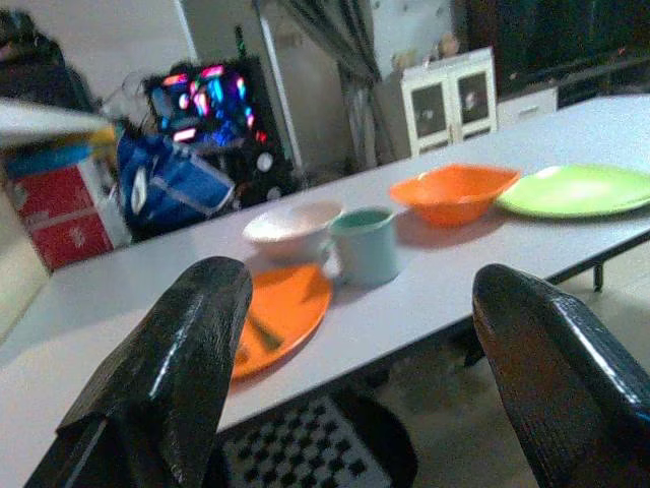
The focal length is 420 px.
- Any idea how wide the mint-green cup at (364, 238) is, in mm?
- 71 mm
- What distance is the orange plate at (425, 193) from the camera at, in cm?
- 72.1 cm
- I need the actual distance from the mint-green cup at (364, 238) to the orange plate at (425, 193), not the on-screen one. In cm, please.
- 28.1 cm
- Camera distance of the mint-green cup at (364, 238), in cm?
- 48.2 cm
